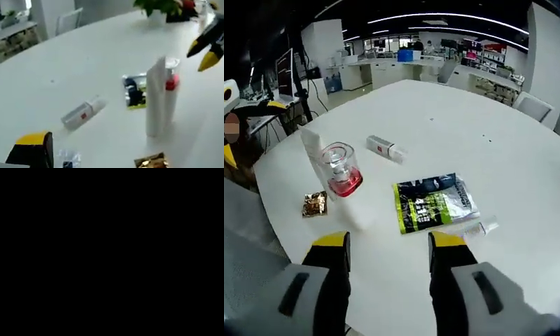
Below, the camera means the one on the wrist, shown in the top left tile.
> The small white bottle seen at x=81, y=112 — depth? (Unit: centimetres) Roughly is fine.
35 centimetres.
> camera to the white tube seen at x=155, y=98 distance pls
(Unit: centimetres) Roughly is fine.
22 centimetres.
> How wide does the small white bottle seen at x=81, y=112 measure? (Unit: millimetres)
43 millimetres.
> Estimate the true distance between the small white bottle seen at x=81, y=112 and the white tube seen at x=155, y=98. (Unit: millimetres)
214 millimetres.
